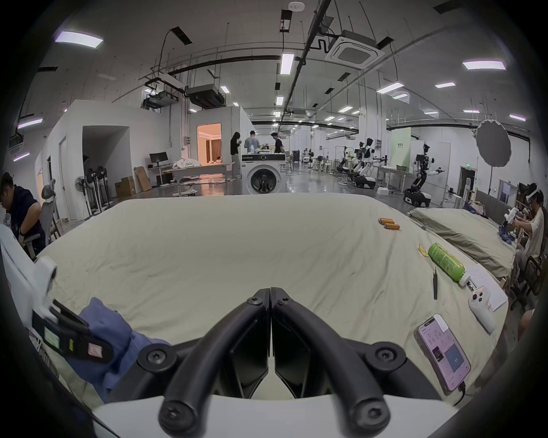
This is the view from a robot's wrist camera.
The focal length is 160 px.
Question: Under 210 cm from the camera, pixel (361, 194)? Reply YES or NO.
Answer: NO

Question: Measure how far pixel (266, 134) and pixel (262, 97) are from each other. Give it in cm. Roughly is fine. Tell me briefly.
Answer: Straight-line distance, pixel (266, 134) to pixel (262, 97): 213 cm.

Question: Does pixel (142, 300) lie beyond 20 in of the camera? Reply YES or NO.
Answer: NO

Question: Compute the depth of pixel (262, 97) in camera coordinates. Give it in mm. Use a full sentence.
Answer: From the viewpoint of this photo, pixel (262, 97) is 6730 mm away.

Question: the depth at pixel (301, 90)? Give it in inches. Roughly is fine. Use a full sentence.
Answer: In this image, the depth of pixel (301, 90) is roughly 253 in.

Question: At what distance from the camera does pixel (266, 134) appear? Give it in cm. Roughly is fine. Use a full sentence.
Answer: The camera sees pixel (266, 134) at a depth of 714 cm.

